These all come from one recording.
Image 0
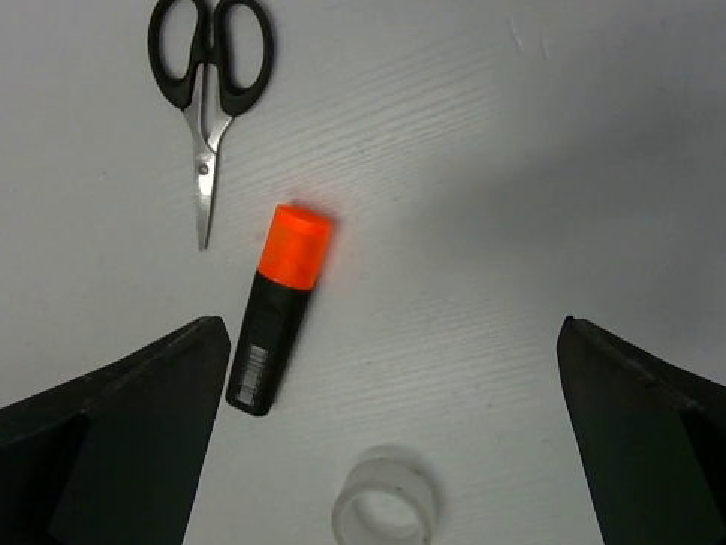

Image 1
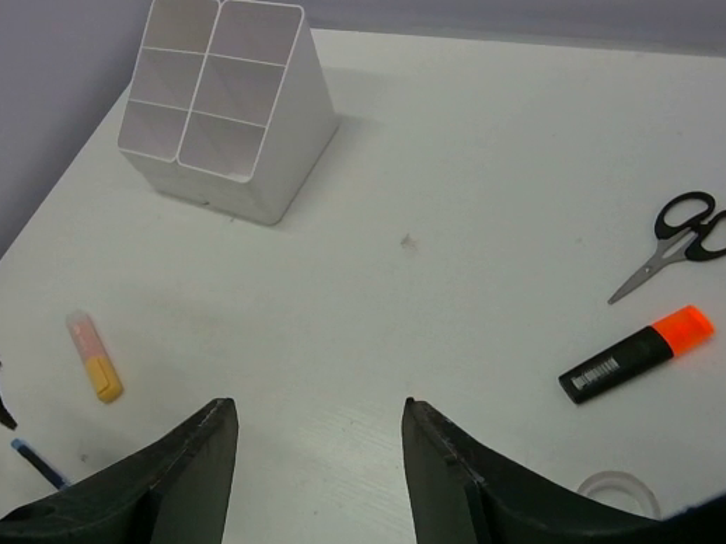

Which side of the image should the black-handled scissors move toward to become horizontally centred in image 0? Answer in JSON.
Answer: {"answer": "right"}
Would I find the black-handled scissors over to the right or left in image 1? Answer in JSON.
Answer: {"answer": "right"}
